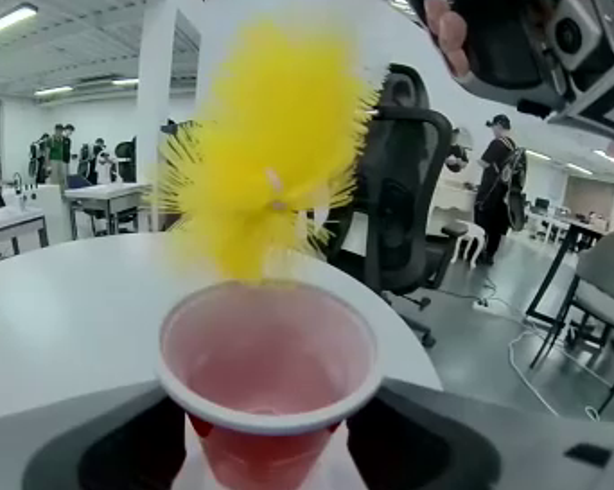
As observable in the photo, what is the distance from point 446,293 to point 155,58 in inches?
127.74

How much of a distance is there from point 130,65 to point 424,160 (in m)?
5.685

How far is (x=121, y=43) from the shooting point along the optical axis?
2.994m

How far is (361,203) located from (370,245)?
0.510 ft

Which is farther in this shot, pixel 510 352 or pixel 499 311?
pixel 499 311

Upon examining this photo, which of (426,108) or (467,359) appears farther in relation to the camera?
(467,359)

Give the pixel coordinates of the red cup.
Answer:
(268, 385)

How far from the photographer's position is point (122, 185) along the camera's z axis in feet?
6.722

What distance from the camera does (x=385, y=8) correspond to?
2.713 meters

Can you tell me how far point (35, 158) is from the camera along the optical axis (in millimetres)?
4005

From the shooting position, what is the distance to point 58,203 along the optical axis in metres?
3.388

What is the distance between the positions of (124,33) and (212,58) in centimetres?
154.5

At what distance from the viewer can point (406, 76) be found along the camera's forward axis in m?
0.778

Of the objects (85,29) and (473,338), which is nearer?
(473,338)

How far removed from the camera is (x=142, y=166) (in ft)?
7.340

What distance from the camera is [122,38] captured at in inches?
111.45

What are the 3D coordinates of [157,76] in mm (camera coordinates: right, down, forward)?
(-1342, -1584, 2024)

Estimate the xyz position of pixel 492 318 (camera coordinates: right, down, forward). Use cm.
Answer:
(128.8, 49.7, 167.6)
